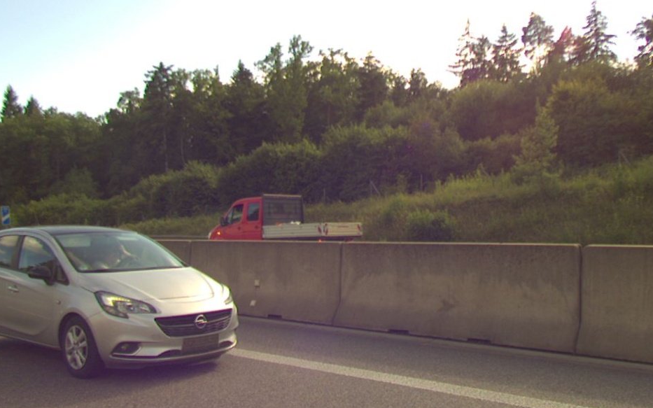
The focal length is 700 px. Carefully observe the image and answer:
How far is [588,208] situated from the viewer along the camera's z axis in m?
30.2

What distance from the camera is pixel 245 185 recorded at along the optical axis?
53.5 meters

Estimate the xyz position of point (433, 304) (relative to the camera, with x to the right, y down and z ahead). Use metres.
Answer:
(1.36, 1.24, 8.83)

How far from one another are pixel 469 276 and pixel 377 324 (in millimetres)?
1494

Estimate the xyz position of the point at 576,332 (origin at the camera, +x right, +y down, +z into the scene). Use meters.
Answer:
(2.71, 1.35, 7.50)

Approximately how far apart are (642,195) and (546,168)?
482 centimetres

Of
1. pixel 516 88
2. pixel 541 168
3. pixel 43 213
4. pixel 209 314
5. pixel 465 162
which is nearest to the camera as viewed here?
pixel 209 314

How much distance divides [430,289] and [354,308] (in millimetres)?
1255

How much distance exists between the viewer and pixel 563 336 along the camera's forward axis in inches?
299

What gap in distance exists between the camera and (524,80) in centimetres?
6715

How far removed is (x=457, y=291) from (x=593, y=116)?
111 ft

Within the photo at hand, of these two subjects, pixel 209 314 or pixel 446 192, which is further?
pixel 446 192

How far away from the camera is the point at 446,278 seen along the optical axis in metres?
8.77

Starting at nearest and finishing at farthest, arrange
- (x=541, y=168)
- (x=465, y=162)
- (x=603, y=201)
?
(x=603, y=201)
(x=541, y=168)
(x=465, y=162)

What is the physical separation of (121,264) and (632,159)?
109ft

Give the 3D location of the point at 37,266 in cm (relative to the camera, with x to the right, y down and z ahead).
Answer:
(-329, 70, 798)

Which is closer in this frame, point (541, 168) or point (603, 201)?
point (603, 201)

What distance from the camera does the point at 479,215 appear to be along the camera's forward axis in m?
33.5

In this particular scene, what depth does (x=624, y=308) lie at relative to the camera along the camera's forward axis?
23.9ft

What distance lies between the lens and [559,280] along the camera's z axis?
7731mm

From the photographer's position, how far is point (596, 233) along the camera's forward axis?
28.7 meters

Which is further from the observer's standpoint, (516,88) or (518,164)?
(516,88)

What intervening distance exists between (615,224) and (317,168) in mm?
26017
